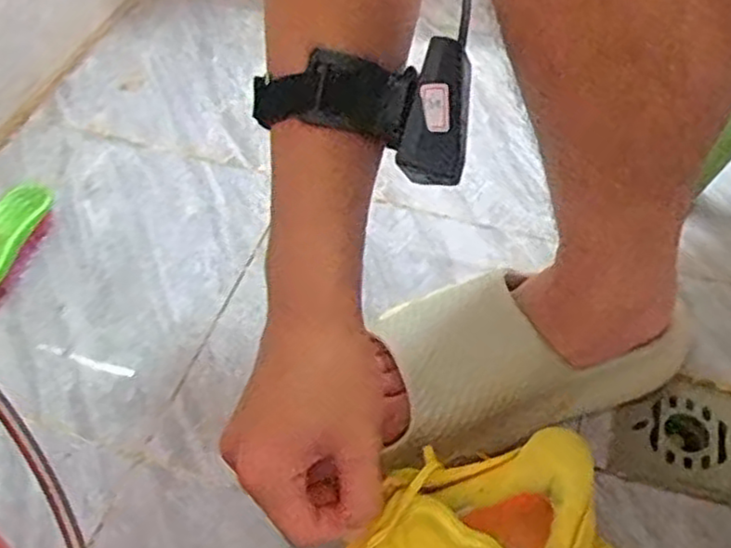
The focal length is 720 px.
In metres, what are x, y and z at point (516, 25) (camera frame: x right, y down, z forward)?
(0.066, -0.108, 0.313)

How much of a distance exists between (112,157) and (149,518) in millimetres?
399

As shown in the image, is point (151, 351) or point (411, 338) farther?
point (151, 351)

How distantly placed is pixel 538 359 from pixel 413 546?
167 millimetres

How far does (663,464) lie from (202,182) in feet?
1.60

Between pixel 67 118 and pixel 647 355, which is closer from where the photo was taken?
pixel 647 355

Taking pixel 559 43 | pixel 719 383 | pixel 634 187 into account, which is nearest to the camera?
pixel 559 43

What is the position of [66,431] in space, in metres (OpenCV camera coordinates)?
(-0.221, 0.116, 0.539)

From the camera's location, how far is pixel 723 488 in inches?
20.63

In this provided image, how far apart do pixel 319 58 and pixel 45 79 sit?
58.4 centimetres

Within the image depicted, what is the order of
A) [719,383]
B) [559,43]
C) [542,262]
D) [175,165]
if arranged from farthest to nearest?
1. [175,165]
2. [542,262]
3. [719,383]
4. [559,43]

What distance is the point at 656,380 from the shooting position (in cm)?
56.5

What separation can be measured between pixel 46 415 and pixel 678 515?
0.47m

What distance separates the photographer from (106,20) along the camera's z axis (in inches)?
36.15

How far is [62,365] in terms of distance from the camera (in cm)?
57.7

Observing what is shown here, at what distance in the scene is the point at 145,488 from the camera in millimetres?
517

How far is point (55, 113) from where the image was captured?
2.617 ft

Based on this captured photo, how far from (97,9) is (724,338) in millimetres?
797

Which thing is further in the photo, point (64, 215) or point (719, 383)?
point (64, 215)

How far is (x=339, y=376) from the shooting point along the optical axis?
1.199 feet

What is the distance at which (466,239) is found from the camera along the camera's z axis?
2.207 feet

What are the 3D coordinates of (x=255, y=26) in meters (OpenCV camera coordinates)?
(-0.138, -0.311, 0.913)

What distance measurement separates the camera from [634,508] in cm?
51.3
